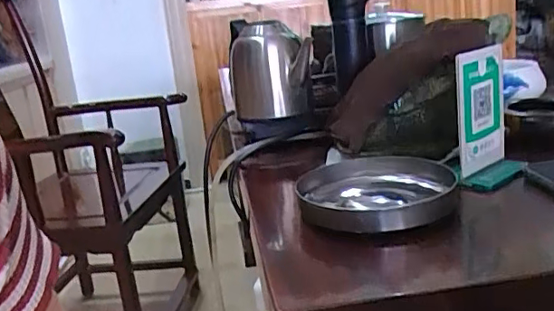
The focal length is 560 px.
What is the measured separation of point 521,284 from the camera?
46.0 cm

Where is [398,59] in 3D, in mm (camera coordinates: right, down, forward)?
(192, -152, 879)

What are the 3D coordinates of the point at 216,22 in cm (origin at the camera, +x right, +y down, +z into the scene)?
(-24.1, -53.5, 223.1)

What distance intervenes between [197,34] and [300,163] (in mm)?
1565

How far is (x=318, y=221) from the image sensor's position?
59.1 cm

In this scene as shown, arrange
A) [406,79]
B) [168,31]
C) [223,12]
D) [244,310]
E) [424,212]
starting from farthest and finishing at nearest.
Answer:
[168,31] → [223,12] → [244,310] → [406,79] → [424,212]

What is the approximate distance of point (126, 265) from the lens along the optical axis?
1425 millimetres

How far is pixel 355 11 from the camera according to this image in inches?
35.14

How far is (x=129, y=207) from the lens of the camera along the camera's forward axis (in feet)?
5.96

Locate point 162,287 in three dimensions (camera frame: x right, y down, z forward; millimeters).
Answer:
(-386, 444, 1875)

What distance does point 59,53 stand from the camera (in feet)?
7.69

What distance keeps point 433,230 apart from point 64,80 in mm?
2037

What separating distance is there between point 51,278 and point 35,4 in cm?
218.6

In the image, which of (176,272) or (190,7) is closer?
(176,272)

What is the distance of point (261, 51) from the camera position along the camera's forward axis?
2.822 feet

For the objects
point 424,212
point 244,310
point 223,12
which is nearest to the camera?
point 424,212

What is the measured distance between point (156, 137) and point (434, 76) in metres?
1.69

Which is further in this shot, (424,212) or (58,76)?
(58,76)

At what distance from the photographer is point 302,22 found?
217.5cm

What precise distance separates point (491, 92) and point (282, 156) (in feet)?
1.13

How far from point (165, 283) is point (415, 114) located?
1.34 m

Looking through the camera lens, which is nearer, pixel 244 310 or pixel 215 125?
pixel 244 310

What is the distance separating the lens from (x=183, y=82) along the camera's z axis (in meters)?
2.38
